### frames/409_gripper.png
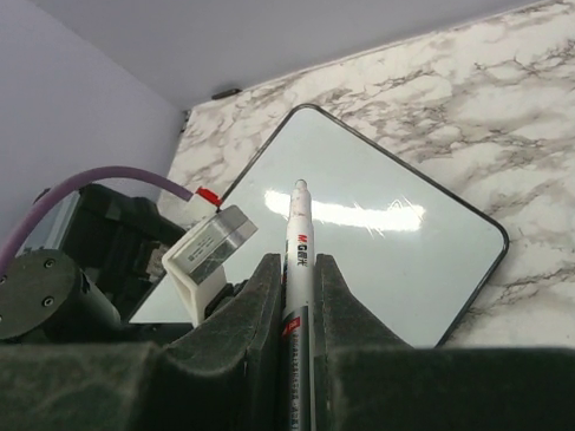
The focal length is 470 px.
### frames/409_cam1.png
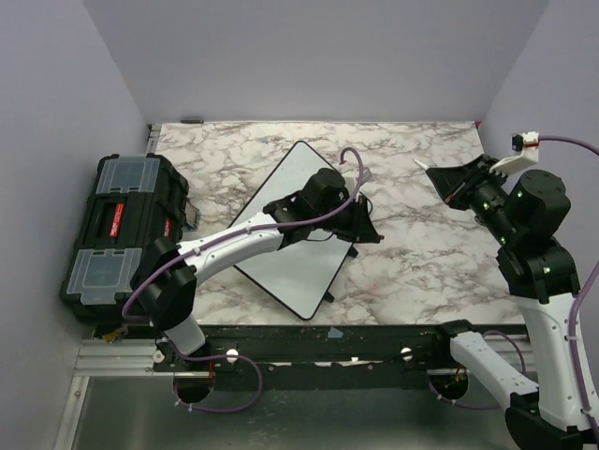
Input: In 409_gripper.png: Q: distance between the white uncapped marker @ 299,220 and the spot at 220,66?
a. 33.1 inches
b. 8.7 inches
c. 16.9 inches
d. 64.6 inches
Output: a.
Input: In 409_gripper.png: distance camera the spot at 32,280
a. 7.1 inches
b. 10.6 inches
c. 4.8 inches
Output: b.
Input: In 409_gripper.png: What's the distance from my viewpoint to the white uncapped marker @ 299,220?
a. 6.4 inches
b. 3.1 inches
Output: a.
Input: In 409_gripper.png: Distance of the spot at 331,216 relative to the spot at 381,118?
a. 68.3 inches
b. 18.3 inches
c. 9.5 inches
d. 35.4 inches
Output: c.
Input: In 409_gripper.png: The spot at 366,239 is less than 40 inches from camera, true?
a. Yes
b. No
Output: a.
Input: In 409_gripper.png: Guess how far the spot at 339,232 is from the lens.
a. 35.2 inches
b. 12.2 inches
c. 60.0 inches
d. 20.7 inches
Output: d.
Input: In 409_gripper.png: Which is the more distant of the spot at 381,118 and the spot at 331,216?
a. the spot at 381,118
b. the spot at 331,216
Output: a.
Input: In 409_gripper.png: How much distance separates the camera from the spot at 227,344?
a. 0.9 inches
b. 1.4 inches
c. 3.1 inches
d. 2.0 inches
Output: c.
